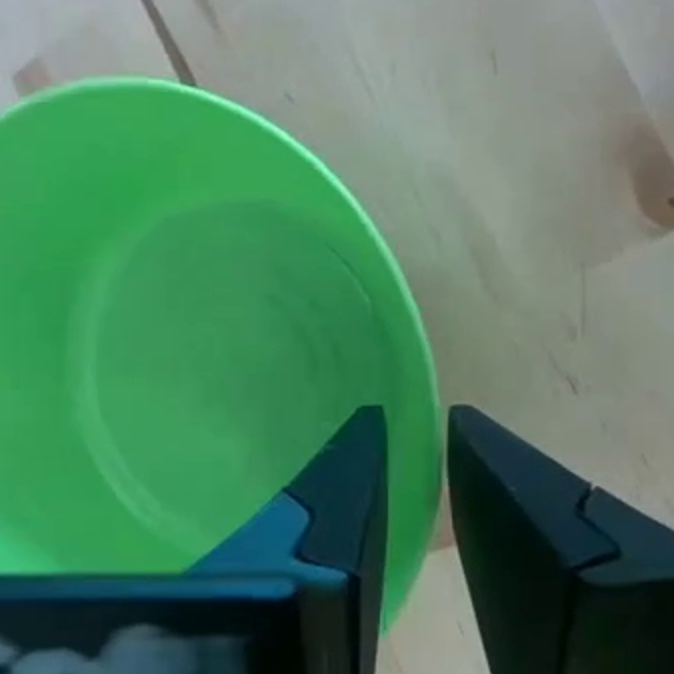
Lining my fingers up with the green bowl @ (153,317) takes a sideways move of 2.3 in left.
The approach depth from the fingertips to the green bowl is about 1.5 in.
